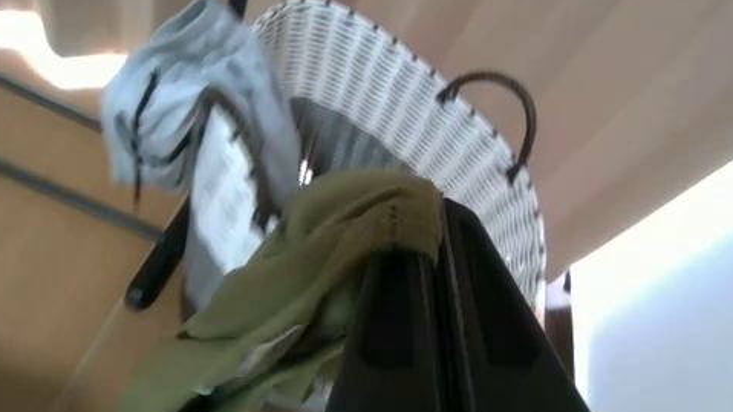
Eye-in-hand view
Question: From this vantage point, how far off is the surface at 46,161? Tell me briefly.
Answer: Somewhere near 820 mm.

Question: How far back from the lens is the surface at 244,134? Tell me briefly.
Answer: About 452 mm.

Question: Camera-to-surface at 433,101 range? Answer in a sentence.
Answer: That's 615 mm.

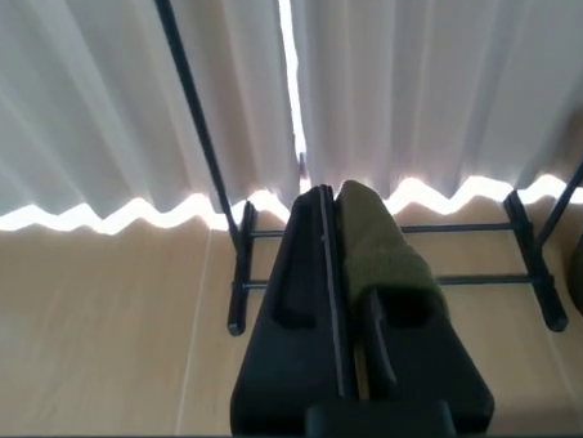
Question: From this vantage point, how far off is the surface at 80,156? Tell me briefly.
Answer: Somewhere near 1101 mm.

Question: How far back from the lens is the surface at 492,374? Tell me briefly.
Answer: About 893 mm.

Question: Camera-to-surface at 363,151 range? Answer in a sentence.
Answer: That's 1061 mm.

